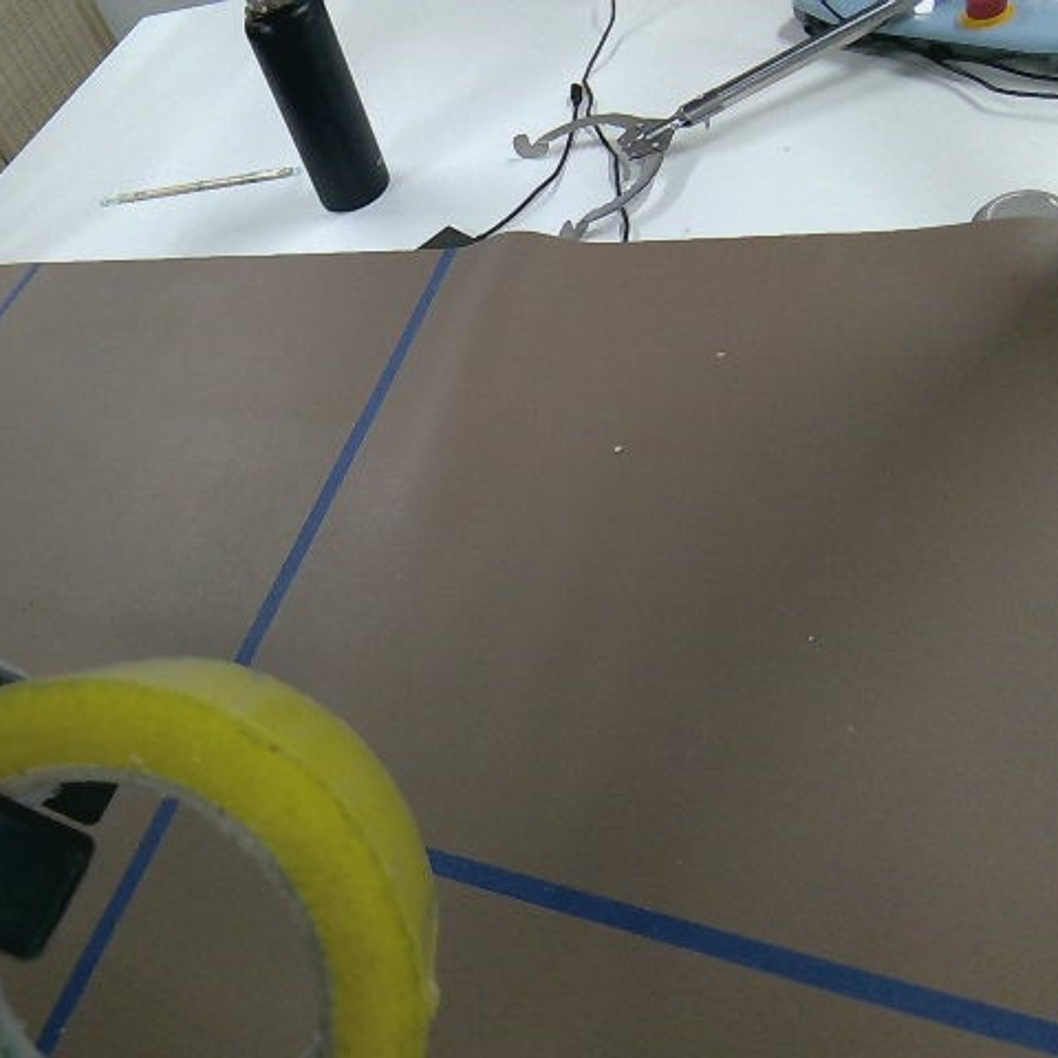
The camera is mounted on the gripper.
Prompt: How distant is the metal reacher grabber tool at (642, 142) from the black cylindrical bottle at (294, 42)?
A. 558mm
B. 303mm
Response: B.

